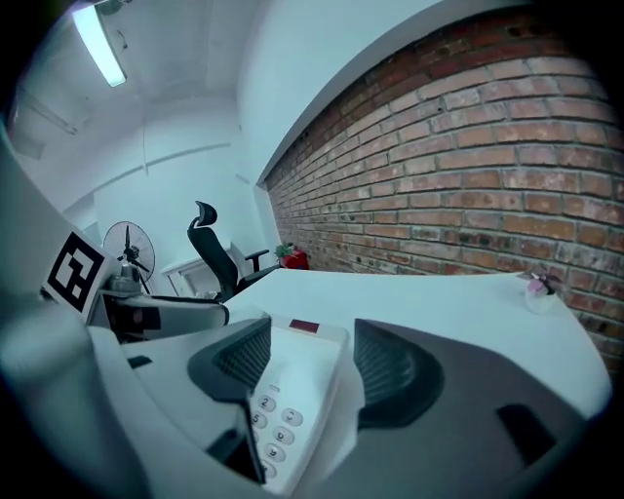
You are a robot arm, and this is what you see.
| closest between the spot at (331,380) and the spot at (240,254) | The spot at (331,380) |
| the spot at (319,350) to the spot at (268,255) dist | 202.0cm |
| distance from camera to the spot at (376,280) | 33.9cm |
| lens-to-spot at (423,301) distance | 22.9cm |
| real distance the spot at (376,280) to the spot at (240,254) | 196.7cm |
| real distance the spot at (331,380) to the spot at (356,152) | 73.4cm |
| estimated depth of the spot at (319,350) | 13.1cm |
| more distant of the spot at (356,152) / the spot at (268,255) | The spot at (268,255) |
